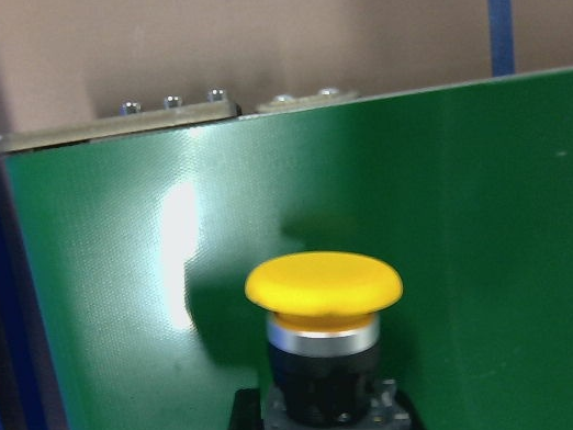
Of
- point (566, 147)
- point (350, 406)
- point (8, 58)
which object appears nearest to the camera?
point (350, 406)

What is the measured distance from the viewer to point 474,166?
16.5 cm

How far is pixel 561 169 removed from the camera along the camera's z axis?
165 mm

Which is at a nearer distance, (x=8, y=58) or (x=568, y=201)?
(x=568, y=201)

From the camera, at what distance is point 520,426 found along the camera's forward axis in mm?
174

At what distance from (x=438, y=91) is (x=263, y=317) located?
0.303 ft

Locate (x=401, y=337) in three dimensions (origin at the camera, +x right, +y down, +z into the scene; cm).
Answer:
(3.9, 4.2, 17.2)

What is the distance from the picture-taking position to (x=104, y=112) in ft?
0.756

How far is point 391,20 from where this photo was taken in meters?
0.224

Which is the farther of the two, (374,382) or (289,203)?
(289,203)

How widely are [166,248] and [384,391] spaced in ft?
0.271

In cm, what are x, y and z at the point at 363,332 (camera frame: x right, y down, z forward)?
(2.0, 3.1, 13.2)

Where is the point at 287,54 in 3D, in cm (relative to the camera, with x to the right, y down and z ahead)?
(0.0, -7.0, 22.6)

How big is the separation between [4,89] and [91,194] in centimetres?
10.2

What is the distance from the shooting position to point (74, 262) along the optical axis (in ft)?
0.555

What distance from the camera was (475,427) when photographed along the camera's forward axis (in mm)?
174

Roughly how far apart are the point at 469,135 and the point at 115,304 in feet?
0.423

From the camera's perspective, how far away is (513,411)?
17.4 centimetres

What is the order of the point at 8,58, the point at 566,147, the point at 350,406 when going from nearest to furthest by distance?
1. the point at 350,406
2. the point at 566,147
3. the point at 8,58

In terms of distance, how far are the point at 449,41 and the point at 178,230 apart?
0.146 metres

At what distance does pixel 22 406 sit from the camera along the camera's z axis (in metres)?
0.248

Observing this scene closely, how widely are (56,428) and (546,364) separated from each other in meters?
0.225

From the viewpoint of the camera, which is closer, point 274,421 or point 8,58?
point 274,421
